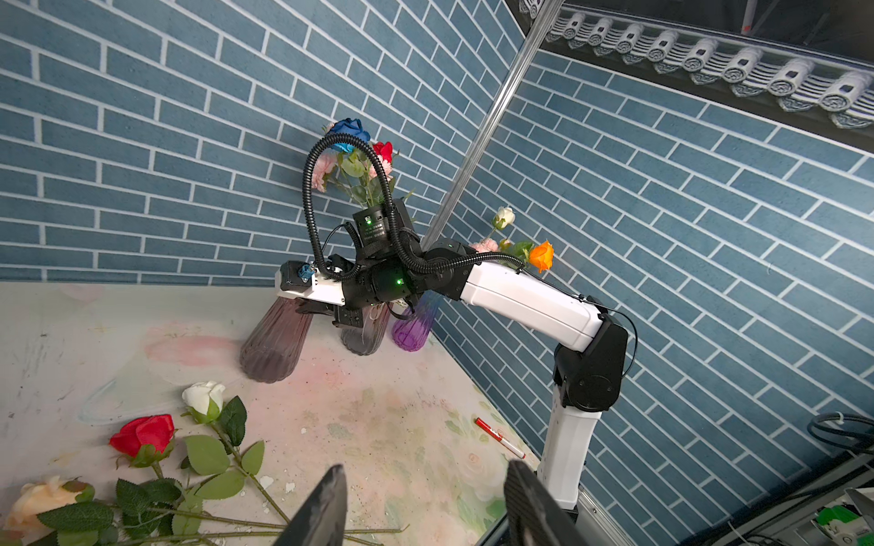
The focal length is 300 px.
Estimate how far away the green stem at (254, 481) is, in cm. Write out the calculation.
True size ~ 16.9 cm
Edge pixels: (211, 423), (280, 516)
Size in the image = sqrt((280 - 211)**2 + (516 - 423)**2) = 116 px
Depth = focal length * true size / size in the image = 300 * 16.9 / 116 = 43.7 cm
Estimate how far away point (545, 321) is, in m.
0.379
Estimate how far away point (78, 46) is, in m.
0.419
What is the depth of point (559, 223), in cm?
84.7
